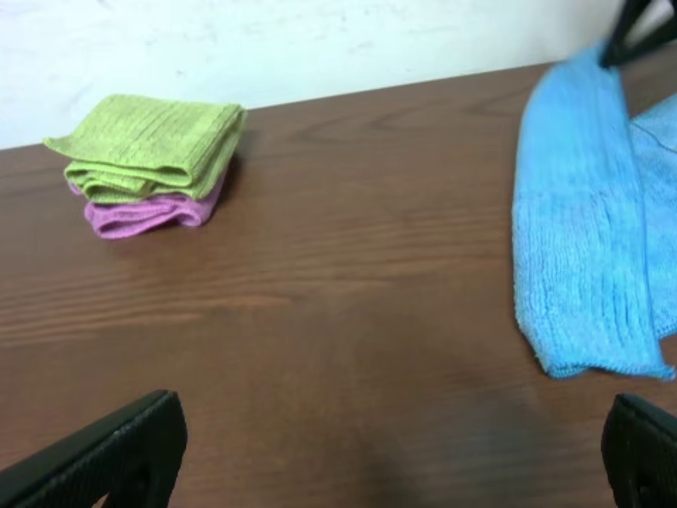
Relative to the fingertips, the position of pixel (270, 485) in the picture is lower.
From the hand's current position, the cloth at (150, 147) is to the left.
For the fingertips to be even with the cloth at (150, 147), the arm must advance 32 centimeters.
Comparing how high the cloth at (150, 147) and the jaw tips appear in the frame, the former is higher.
